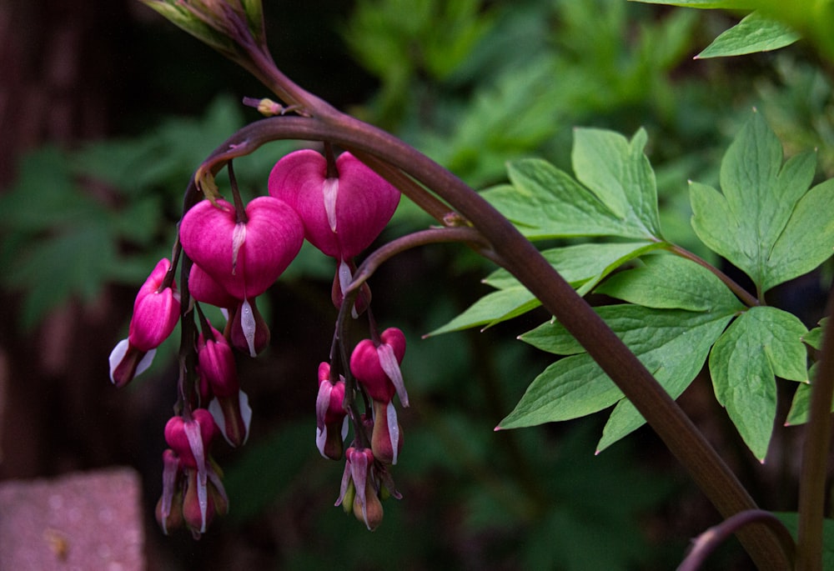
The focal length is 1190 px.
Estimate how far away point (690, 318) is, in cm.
26.4
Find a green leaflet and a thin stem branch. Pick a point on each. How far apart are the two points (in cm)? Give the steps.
Green leaflet: at (592, 387), depth ≈ 25.9 cm
Thin stem branch: at (408, 245), depth ≈ 23.3 cm
Difference in the image plane ≈ 5.0 cm
Depth difference = 25.9 - 23.3 = 2.6 cm
Straight-line distance = sqrt(difference in the image plane^2 + depth difference^2) = sqrt(5.0^2 + 2.6^2) = 5.6 cm
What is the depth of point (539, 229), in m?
0.295
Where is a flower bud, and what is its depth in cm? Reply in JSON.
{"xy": [147, 325], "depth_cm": 24.2}
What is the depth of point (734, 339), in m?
0.258
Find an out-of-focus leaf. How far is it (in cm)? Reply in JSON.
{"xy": [751, 37], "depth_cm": 25.3}
